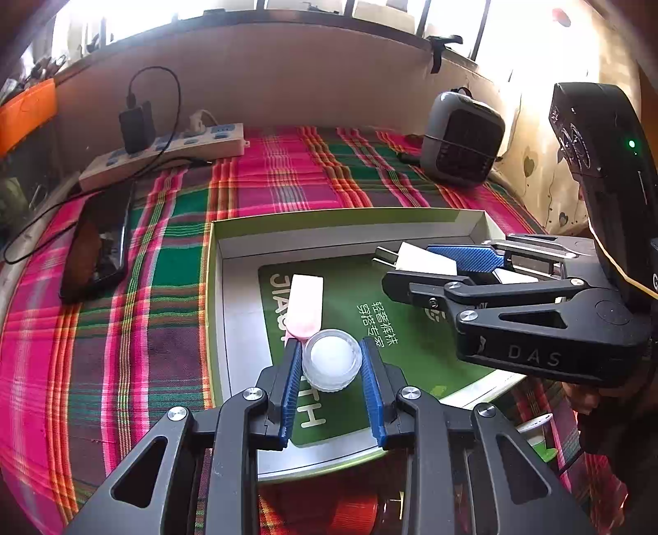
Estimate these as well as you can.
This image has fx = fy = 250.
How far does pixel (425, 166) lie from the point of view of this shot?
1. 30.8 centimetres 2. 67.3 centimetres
1

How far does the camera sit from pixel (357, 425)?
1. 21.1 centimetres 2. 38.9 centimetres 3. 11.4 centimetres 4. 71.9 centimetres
3

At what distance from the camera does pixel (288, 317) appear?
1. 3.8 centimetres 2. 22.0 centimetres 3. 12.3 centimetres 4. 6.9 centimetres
3

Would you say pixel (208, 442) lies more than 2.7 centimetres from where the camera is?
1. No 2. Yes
2

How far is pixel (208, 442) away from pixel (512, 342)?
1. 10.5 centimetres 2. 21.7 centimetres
1

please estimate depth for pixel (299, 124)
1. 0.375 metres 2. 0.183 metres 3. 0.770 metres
1

